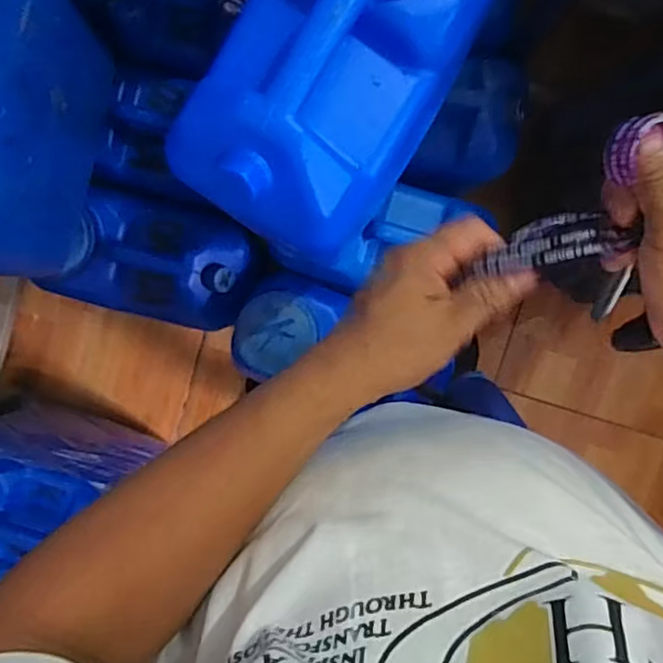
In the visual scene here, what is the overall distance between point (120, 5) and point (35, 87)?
357 mm

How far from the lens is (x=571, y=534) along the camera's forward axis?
299mm

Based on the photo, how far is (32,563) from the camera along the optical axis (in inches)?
11.93

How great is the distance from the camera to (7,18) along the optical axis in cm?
55.7

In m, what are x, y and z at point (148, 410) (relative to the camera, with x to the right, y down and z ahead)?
(-0.395, 0.173, 1.346)

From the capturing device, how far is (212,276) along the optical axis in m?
0.89

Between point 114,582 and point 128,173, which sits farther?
point 128,173

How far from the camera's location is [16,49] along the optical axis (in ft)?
1.90

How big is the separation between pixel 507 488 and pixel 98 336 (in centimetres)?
117.6

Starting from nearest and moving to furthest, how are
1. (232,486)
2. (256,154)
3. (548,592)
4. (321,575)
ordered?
1. (548,592)
2. (321,575)
3. (232,486)
4. (256,154)

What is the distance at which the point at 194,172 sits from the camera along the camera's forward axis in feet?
1.63

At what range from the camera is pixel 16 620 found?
29.3 centimetres

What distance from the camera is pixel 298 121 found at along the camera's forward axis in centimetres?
45.4

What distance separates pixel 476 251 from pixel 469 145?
0.61m

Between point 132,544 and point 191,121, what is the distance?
0.31 m

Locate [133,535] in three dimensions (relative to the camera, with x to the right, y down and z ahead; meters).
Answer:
(-0.099, 0.103, 0.309)

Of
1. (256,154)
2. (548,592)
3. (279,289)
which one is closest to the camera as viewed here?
(548,592)

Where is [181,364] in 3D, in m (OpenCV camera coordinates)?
(-0.325, 0.075, 1.350)

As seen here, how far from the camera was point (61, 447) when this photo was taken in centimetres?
102.9

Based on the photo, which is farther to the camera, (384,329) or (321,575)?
(384,329)

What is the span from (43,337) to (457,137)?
3.049ft

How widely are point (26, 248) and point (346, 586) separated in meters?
0.62

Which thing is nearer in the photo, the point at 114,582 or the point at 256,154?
the point at 114,582
